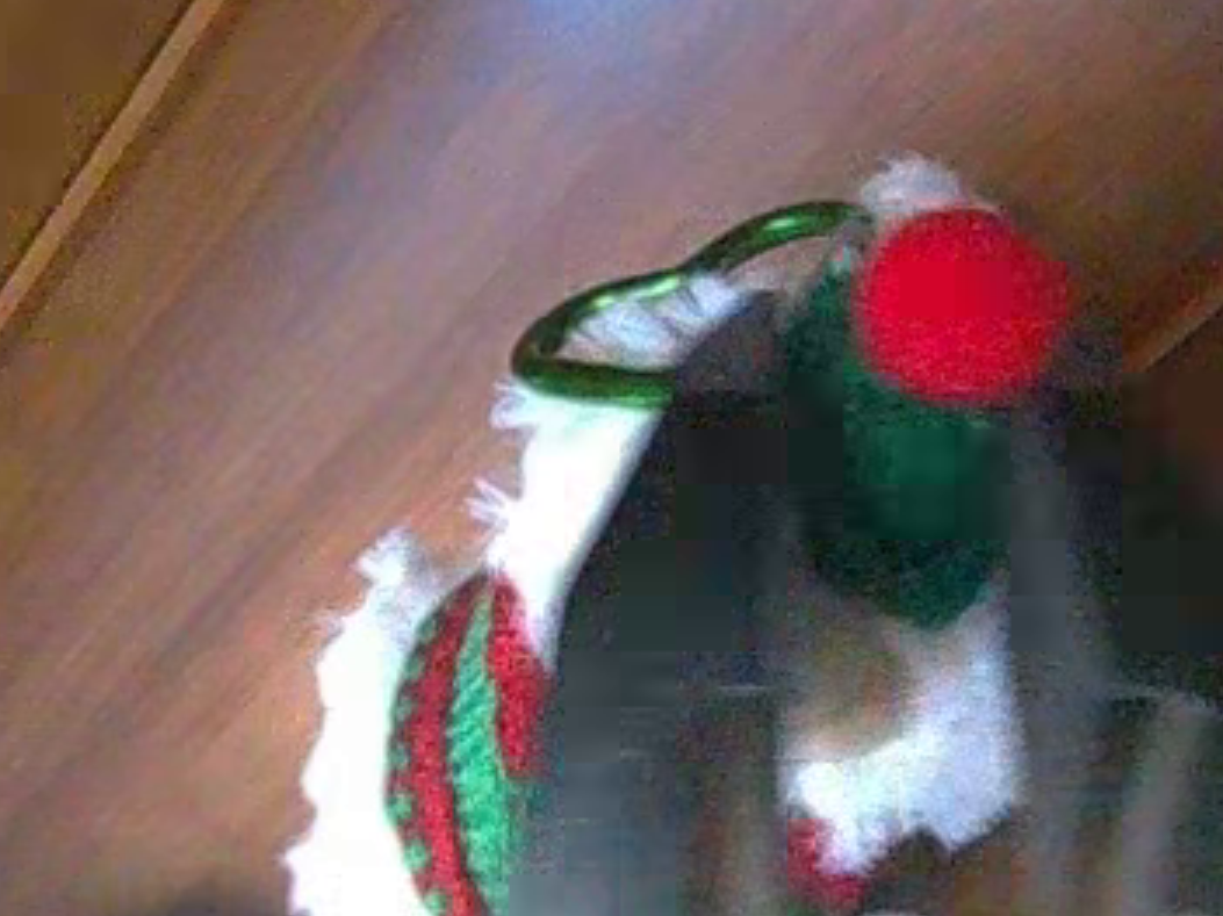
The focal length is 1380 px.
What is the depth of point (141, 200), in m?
0.269
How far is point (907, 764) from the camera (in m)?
0.118
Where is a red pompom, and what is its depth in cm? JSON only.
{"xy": [963, 304], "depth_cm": 9.9}
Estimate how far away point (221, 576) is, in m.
0.297
